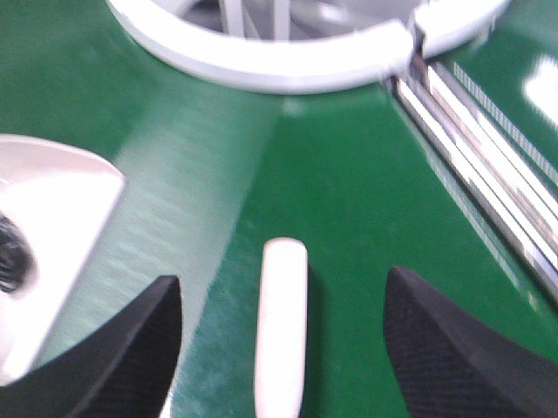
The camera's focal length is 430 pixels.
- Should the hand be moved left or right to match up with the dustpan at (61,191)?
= left
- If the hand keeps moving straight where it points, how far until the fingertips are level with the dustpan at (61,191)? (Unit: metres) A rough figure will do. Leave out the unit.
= 0.34
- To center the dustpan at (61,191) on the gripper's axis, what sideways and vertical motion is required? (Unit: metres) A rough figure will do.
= left by 0.23 and down by 0.09
